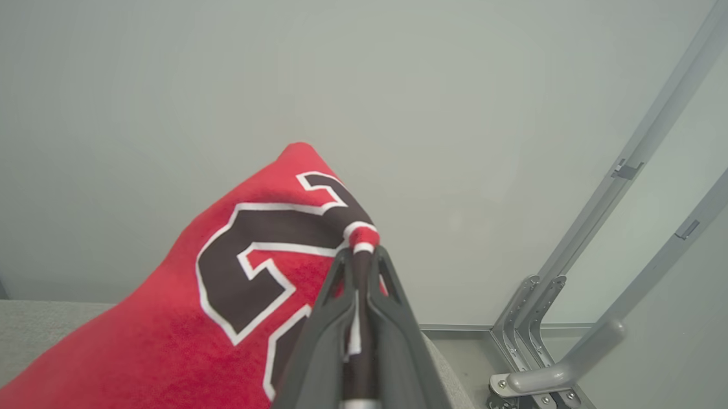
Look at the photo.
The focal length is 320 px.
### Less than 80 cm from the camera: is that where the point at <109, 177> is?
yep

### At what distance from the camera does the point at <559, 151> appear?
52.1 cm

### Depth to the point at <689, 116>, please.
51.4 cm

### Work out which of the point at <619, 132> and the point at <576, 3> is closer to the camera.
the point at <576, 3>

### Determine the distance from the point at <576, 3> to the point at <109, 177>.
63.6 cm

